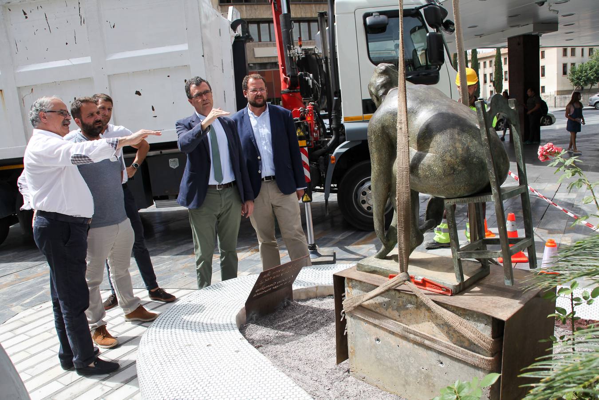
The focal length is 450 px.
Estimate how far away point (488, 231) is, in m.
4.51
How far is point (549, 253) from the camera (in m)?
3.37
